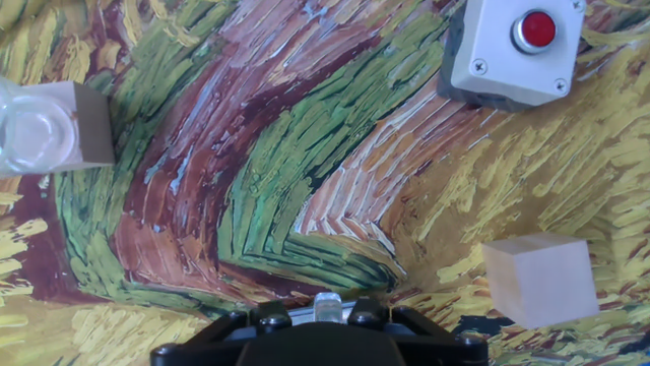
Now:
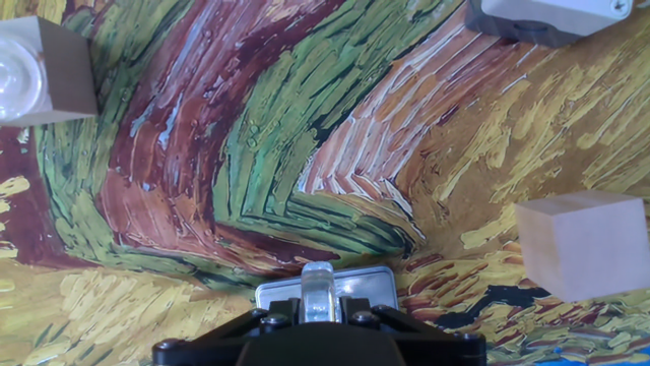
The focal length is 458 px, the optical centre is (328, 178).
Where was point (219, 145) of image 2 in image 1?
[225, 191]
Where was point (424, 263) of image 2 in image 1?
[405, 296]
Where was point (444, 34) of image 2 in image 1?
[419, 99]
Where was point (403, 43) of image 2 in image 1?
[385, 106]
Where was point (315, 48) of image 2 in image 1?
[310, 108]
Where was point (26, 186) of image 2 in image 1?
[44, 228]
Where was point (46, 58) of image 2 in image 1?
[79, 117]
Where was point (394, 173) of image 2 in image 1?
[379, 216]
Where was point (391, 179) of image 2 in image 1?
[376, 221]
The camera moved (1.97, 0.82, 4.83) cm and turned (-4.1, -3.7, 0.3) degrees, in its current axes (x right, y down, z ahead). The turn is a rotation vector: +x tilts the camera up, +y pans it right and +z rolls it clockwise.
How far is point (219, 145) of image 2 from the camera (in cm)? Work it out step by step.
In image 1: (225, 191)
Lens distortion: small
With the camera's turn undone = (225, 191) rotated by (4.1, 3.7, -0.3) degrees = (256, 159)
Disparity in x = 256 − 219 = 37 px
Pixels from centre = 256 − 328 = -72 px
Depth = (focal length × move right − pixels from centre × move ahead) / disparity = (458 × 1.97 − (-72) × 4.83) / 37 = (902.26 − (-347.76)) / 37 = 1250.02 / 37 = 33.8 cm
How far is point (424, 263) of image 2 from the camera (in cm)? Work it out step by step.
In image 1: (405, 296)
Lens distortion: small
With the camera's turn undone = (405, 296) rotated by (4.1, 3.7, -0.3) degrees = (435, 262)
Disparity in x = 435 − 424 = 11 px
Pixels from centre = 435 − 328 = 107 px
Depth = (focal length × move right − pixels from centre × move ahead) / disparity = (458 × 1.97 − 107 × 4.83) / 11 = (902.26 − 516.81) / 11 = 385.45 / 11 = 35.0 cm
